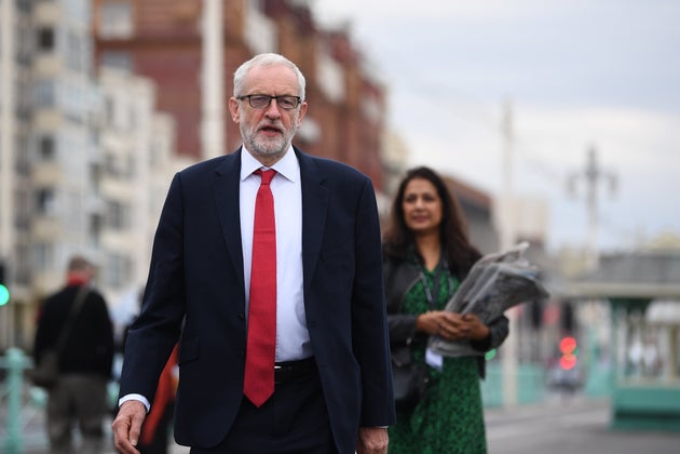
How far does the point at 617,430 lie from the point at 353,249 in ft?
69.9

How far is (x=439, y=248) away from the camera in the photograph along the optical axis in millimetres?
8398

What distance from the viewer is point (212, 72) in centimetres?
2364

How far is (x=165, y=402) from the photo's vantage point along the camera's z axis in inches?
510

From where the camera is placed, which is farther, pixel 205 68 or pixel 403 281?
pixel 205 68

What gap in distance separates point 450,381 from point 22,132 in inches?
2773

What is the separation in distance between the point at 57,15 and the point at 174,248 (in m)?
74.3

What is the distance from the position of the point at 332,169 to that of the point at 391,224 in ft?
9.37

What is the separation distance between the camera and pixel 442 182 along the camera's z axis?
27.9 ft

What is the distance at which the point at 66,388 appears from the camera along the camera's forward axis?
1444 cm

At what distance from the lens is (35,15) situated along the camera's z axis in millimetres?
77875

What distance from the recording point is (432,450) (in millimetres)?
7801

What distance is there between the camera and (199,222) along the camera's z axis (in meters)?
5.45

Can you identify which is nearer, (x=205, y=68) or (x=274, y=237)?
(x=274, y=237)

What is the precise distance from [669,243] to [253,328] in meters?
37.9

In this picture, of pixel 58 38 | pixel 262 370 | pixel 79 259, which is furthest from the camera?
pixel 58 38

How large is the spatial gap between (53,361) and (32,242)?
65.0 meters

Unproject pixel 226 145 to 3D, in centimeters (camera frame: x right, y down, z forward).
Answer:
(-497, -356, 7869)

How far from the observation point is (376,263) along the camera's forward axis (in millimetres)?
5500

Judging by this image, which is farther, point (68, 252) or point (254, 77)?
point (68, 252)

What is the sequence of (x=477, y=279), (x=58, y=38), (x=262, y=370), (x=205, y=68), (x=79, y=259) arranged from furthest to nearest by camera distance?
(x=58, y=38), (x=205, y=68), (x=79, y=259), (x=477, y=279), (x=262, y=370)

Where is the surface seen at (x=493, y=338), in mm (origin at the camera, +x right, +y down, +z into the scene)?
(690, 501, 8086)

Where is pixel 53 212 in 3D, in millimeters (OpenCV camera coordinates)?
(-12426, -632, 78188)
